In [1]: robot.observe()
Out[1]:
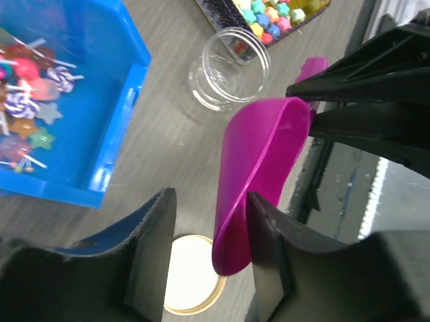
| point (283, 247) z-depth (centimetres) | 7.3 |
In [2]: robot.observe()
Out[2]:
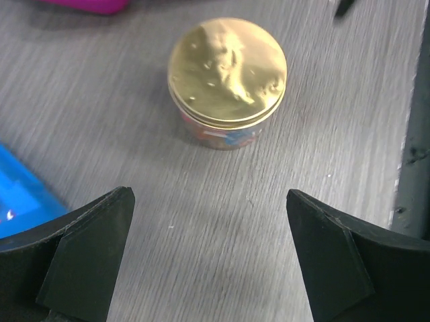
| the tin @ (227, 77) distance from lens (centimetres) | 17.6 |
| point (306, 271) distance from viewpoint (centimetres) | 12.1 |
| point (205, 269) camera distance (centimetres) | 21.3 |
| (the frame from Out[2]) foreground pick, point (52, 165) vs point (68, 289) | point (68, 289) |
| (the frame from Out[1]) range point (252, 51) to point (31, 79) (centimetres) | 24.8 |
